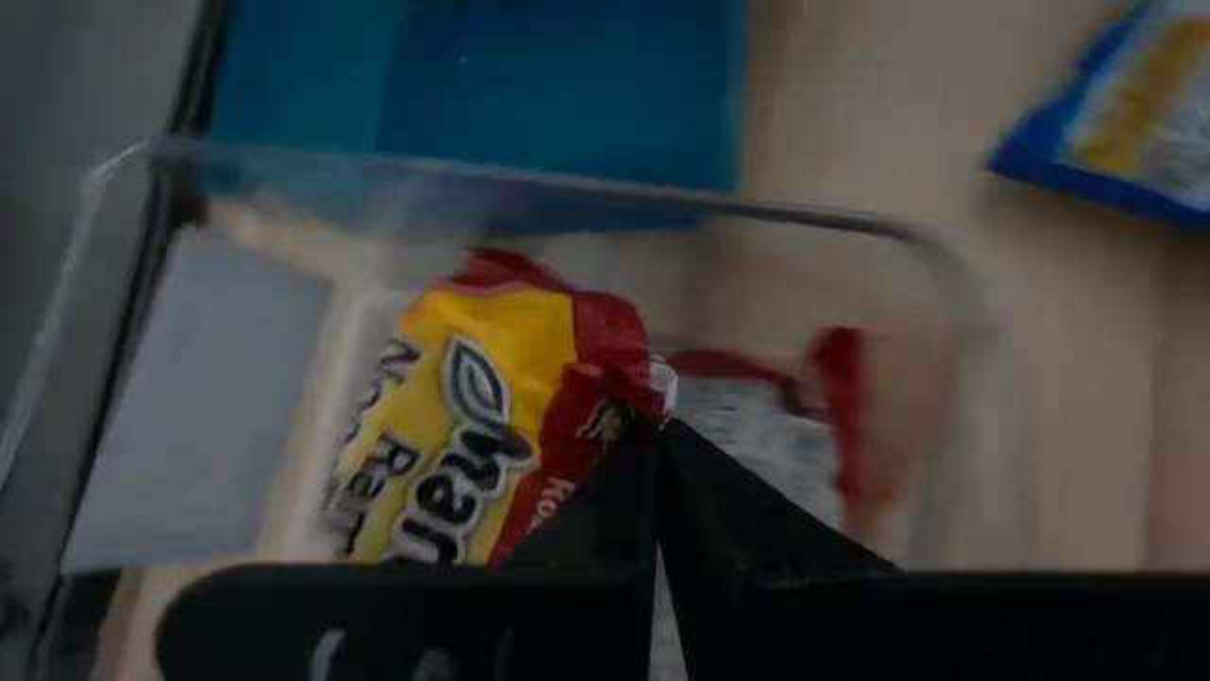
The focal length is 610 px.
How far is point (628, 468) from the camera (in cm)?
8.4
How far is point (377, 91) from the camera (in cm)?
27.9
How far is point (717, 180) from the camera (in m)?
0.218
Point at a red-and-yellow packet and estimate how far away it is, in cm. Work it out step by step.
Pixel: (511, 381)
Opposite edges: (338, 539), (606, 294)
Span in the image = √((606 − 338)² + (539 − 294)²) = 363 px
True span ≈ 6.6 cm
Distance from the camera = focal length × true span ÷ span in the image = 610 × 6.6 ÷ 363 = 11.1 cm
